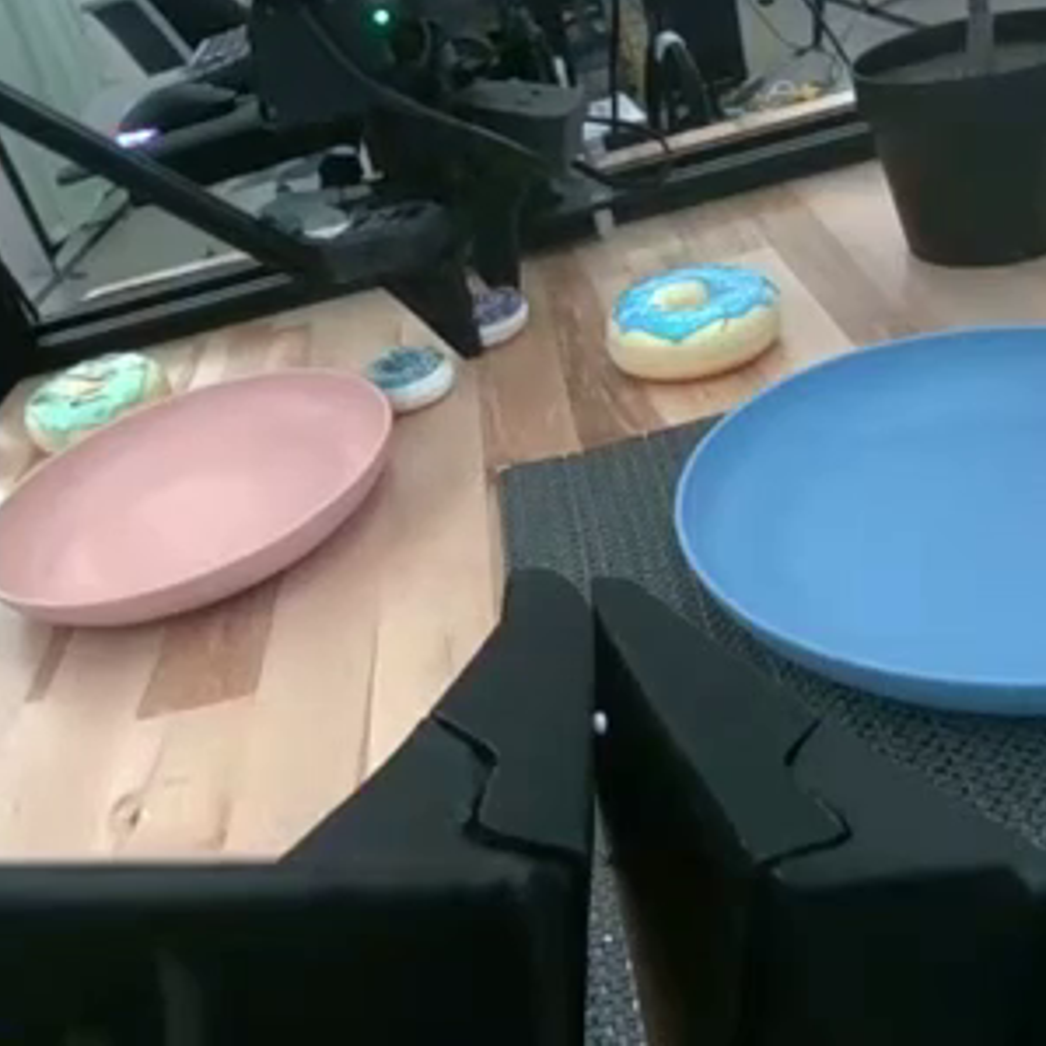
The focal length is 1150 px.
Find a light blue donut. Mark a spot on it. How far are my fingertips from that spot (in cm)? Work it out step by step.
Where the fingertips would meet: pixel (592, 627), depth ≈ 10.9 cm
Light blue donut: pixel (739, 292), depth ≈ 52.9 cm
Forward = object depth - fingertip depth = 52.9 - 10.9 = 42.0 cm
Right of the fingertips ≈ 10.9 cm
Down from the fingertips ≈ -8.4 cm
Straight-line distance = sqrt(forward^2 + right^2 + down^2) = sqrt(42.0^2 + 10.9^2 + (-8.4)^2) = 44.2 cm
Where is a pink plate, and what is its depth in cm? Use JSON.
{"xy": [204, 491], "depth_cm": 53.9}
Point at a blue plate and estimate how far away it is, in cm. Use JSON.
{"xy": [1019, 519], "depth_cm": 36.1}
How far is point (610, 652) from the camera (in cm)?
8.9
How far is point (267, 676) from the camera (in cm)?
40.3
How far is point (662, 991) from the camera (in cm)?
8.1
